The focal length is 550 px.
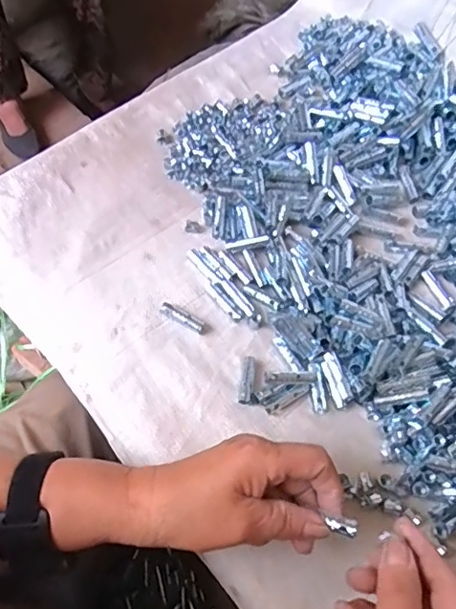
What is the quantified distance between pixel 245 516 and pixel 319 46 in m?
0.541

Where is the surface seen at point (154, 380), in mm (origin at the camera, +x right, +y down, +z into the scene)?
(-62, 63, 455)

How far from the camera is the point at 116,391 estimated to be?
0.450 m

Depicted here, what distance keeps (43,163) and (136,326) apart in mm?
200

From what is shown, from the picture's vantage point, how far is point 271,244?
52.6 centimetres

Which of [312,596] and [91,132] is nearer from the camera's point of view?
[312,596]

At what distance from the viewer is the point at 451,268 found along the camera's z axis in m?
0.537

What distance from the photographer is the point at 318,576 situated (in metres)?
0.400

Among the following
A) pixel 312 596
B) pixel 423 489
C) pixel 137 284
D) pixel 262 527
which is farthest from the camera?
pixel 137 284

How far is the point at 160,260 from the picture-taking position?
1.702 feet

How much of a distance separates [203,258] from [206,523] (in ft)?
0.839

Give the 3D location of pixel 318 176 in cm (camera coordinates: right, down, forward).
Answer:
(9.0, -12.9, 57.2)

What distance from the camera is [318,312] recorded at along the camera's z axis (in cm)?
49.9

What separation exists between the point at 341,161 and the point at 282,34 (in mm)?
197

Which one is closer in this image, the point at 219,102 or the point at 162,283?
the point at 162,283

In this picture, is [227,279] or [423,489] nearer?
[423,489]

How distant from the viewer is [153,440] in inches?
17.11

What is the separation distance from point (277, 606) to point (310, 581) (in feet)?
0.098

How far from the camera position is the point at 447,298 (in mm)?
527

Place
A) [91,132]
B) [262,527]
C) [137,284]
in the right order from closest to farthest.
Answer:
[262,527] < [137,284] < [91,132]

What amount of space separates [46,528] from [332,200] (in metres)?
0.401

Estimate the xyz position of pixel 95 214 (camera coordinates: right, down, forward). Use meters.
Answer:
(-0.130, -0.088, 0.532)

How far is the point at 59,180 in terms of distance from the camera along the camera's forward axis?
544mm
